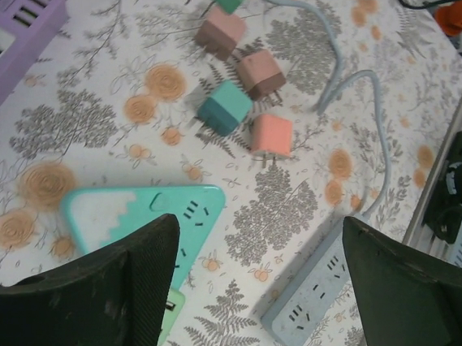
Q1. If the camera were centred on the teal triangular socket and should pan to centre the salmon plug at pixel (270, 135), which pan direction would be an error, left or right?
A1. left

Q2. To bring the pink plug at pixel (219, 31) toward the teal triangular socket, should the gripper drag it leftward in the image?
A2. yes

Q3. If I slice the image with a vertical cut through the gripper, which piece, right or left, would not contain the pink plug at pixel (219, 31)?
A3. right

